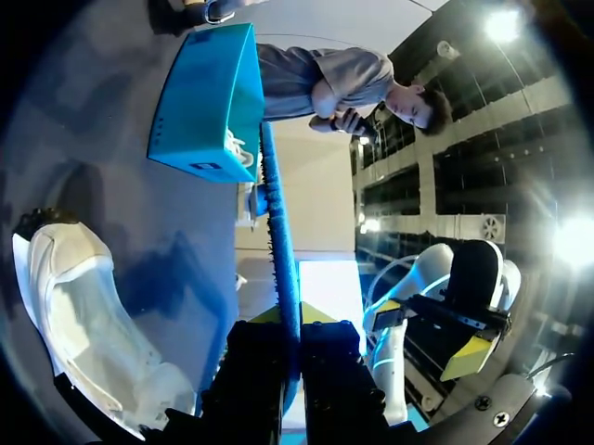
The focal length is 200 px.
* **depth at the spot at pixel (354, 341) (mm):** 60
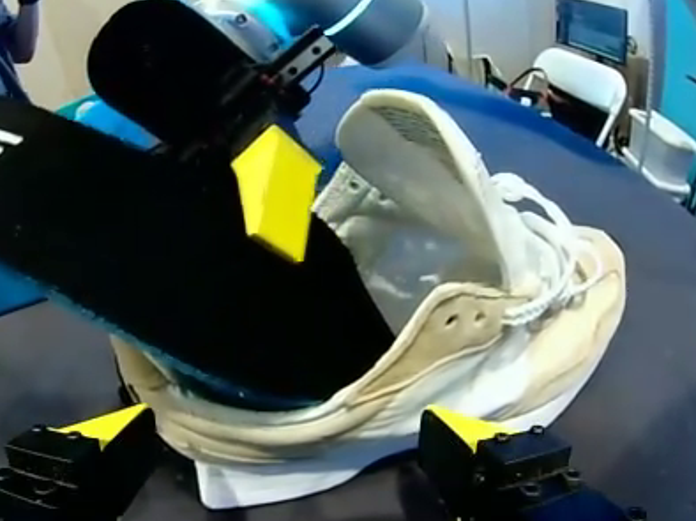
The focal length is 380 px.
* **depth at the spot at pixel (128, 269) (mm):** 72
